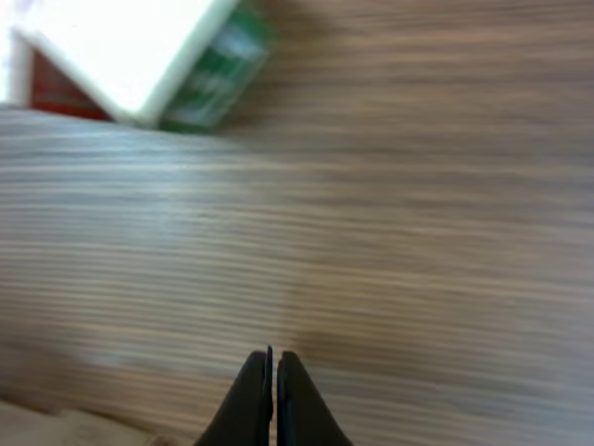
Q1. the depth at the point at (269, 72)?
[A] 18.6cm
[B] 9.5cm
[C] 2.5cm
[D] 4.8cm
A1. [B]

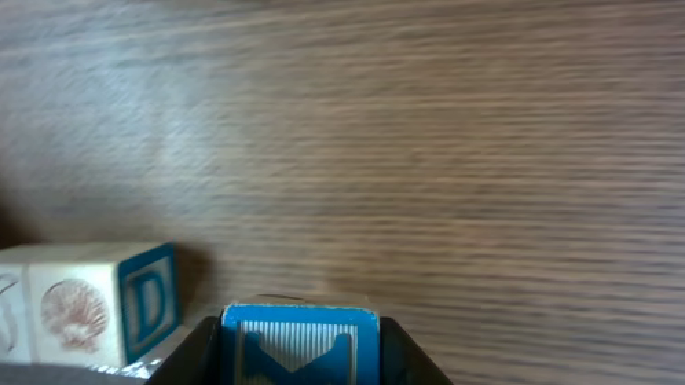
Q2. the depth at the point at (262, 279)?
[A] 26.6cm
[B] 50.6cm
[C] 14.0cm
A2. [C]

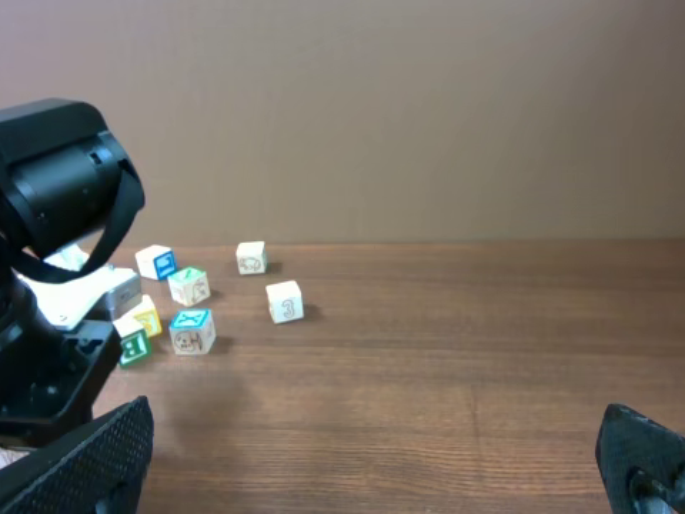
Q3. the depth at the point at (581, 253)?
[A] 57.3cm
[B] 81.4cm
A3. [A]

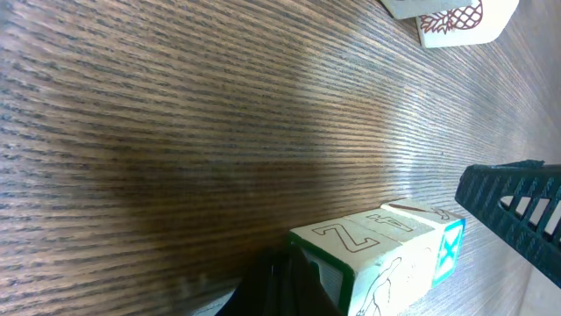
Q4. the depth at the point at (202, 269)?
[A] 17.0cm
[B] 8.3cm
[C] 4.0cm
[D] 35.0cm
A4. [B]

